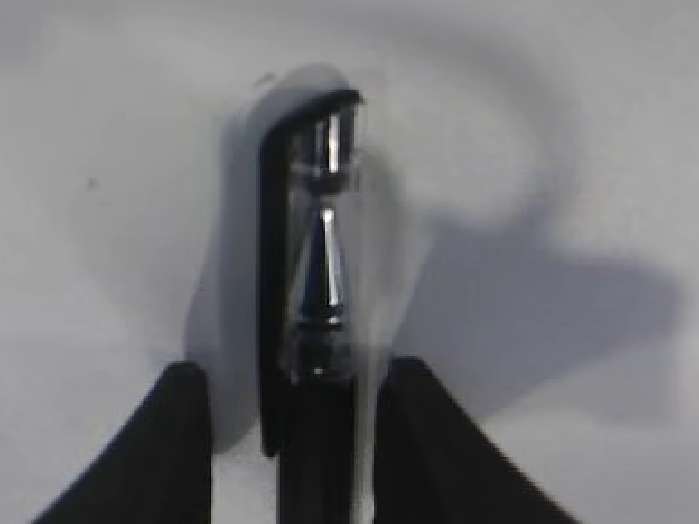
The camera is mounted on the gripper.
> More than 7 cm between the camera and pixel <360, 118>? Return JSON.
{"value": true}
> More than 7.5 cm between the camera and pixel <264, 398>? Return JSON.
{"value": true}
> More than 4 cm between the camera and pixel <456, 441>? Return JSON.
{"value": true}
> More than 20 cm between the camera and pixel <208, 156>? Return JSON.
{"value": false}
> More than 20 cm between the camera and pixel <405, 266>? Return JSON.
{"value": false}
> More than 7 cm between the camera and pixel <129, 224>? Return JSON.
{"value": true}
> depth of pixel <241, 235>
I need it in cm. Return JSON.
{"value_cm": 12}
> How much is the distance from pixel <405, 266> to pixel <241, 235>? I need it in cm. Return JSON.
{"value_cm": 2}
